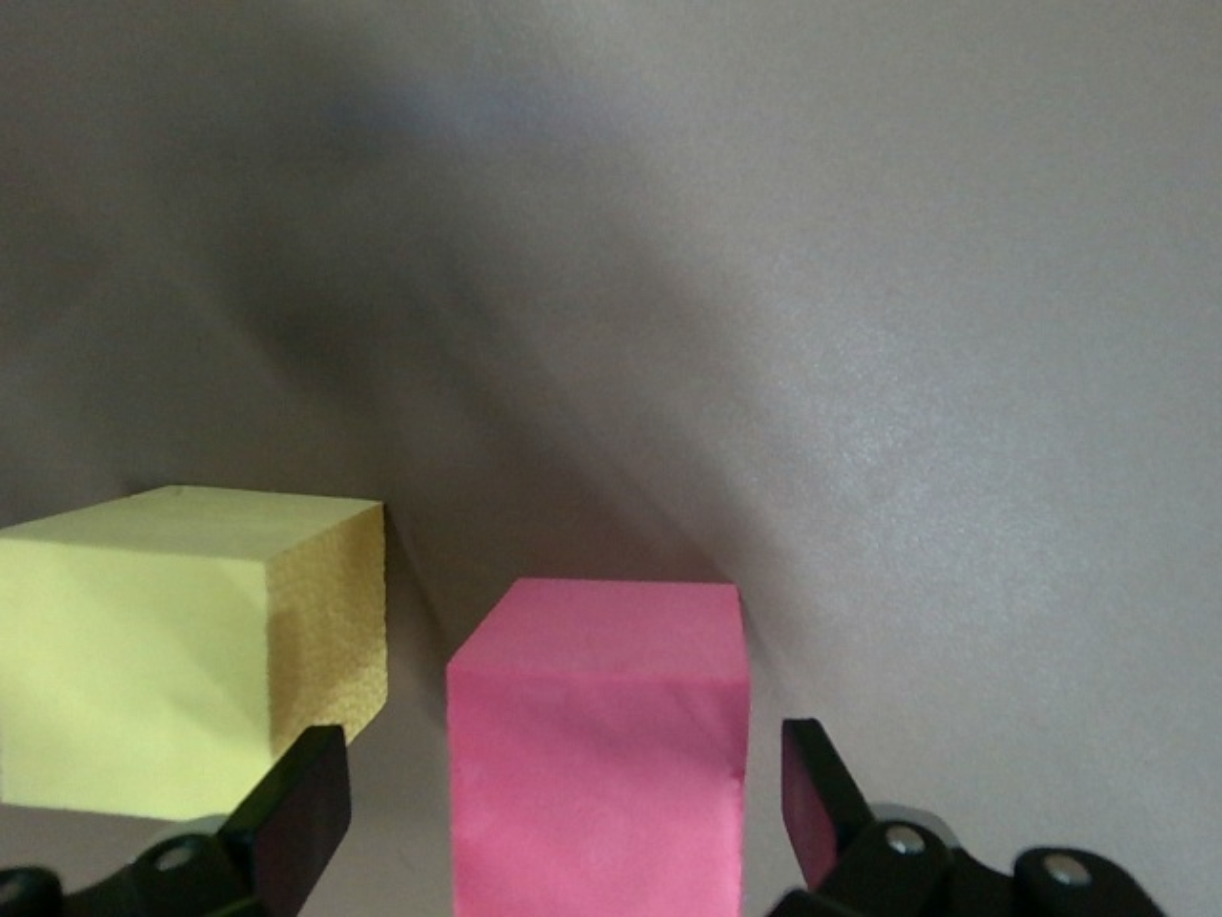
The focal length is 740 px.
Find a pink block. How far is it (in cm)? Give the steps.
Pixel: (600, 696)
Endpoints: (451, 747), (745, 747)
Size in the image = 745 - 451 = 294 px
True size ≈ 5.8 cm
Depth = focal length × true size / size in the image = 740 × 5.8 / 294 = 14.6 cm
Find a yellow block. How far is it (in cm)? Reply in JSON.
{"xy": [184, 625], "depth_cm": 14.5}
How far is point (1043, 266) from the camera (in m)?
0.175
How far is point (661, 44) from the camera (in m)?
0.176
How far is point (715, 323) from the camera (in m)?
0.185
